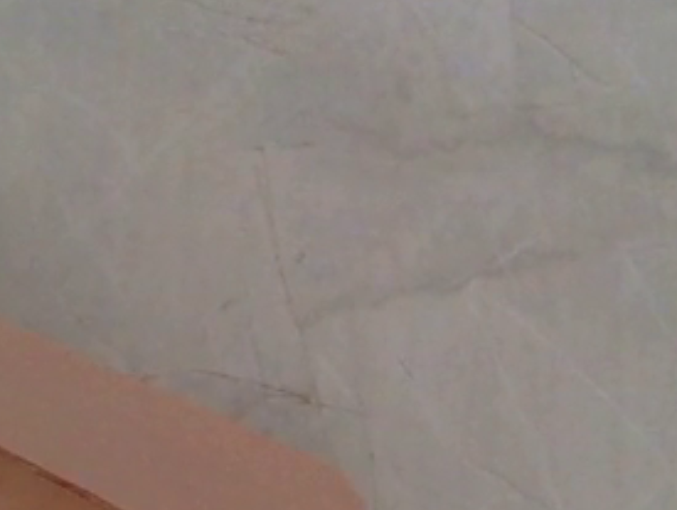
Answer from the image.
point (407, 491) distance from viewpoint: 210 millimeters
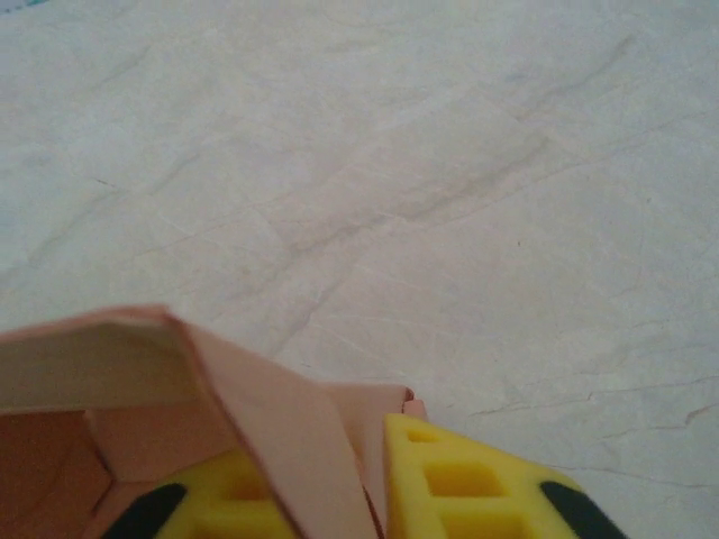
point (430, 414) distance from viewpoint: 190 millimeters
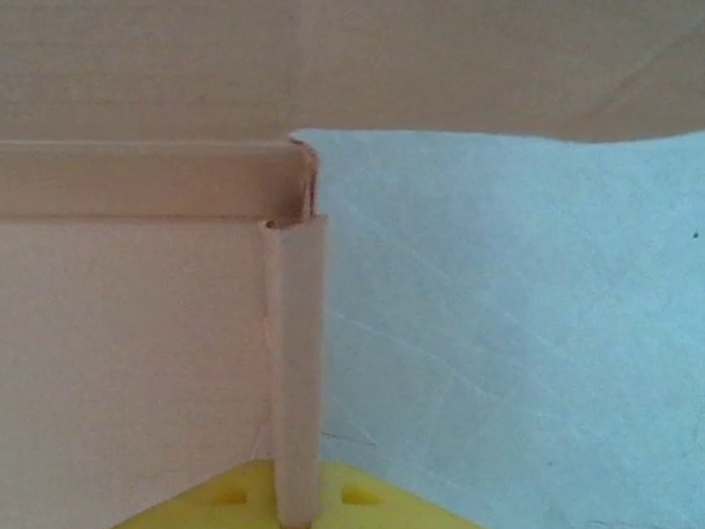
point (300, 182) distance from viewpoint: 104 millimeters
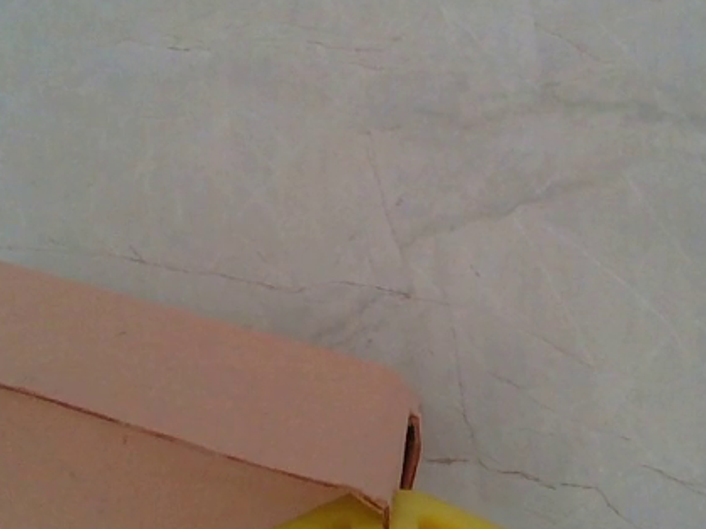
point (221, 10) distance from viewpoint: 249 millimeters
